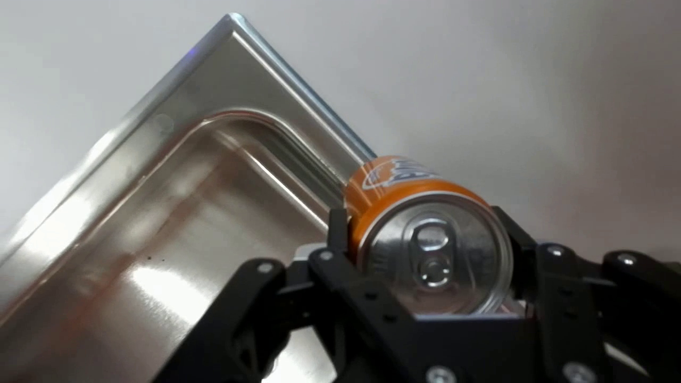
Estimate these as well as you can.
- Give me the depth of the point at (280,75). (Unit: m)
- 0.262 m
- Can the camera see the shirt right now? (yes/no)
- No
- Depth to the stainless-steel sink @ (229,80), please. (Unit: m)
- 0.252 m
